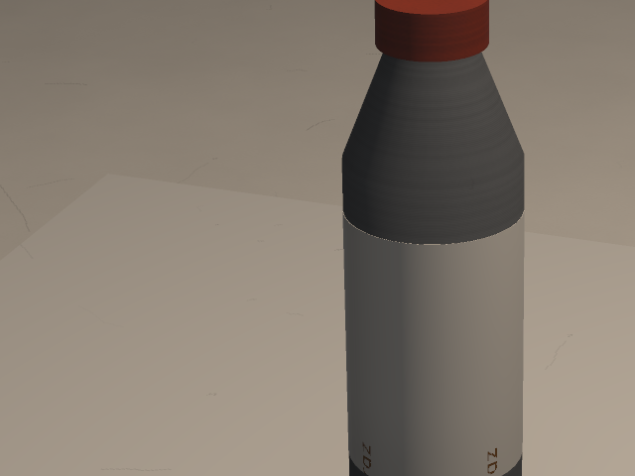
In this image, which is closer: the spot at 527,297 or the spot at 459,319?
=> the spot at 459,319
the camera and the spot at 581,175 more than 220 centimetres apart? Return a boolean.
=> false
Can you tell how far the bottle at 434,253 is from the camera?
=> 65.6 centimetres
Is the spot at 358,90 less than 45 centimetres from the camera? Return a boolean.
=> false
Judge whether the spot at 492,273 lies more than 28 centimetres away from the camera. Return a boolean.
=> true
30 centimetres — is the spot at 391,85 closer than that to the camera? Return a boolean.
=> false
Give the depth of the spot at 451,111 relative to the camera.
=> 64.9 centimetres
